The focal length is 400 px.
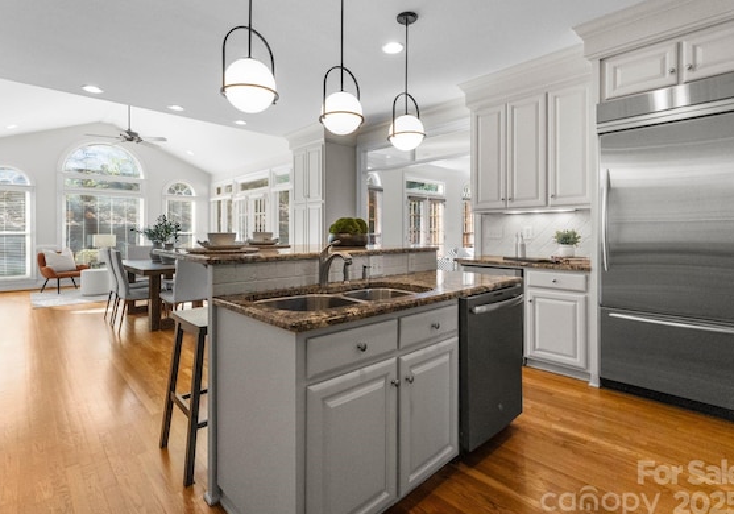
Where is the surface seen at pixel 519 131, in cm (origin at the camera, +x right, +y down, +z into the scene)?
(137, -114, 366)

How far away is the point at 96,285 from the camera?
23.0 ft

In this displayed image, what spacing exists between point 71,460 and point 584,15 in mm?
4116

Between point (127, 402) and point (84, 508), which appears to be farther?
point (127, 402)

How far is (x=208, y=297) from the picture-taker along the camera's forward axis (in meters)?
1.78

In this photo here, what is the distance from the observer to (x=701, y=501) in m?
1.87

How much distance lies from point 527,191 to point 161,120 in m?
7.38

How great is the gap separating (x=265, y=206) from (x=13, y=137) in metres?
5.11

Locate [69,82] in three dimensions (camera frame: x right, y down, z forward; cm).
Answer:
(-296, -174, 383)

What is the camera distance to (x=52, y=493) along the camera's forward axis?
5.92 feet

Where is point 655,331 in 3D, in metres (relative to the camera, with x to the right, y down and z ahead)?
(1.92, 0.49, 2.78)

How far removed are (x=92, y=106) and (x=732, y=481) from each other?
954 centimetres

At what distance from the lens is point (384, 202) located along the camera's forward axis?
8233 mm

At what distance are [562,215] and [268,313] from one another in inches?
129

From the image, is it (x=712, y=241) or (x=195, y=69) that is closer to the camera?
(x=712, y=241)

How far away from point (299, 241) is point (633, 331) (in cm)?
442

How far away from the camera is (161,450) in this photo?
219 centimetres

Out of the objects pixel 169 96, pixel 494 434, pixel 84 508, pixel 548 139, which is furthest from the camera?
pixel 169 96

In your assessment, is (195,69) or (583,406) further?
(195,69)

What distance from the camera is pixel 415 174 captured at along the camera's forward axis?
887 centimetres

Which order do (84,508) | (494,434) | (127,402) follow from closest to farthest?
(84,508) < (494,434) < (127,402)

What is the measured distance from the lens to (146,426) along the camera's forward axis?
8.03 feet

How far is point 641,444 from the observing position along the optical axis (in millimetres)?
2311
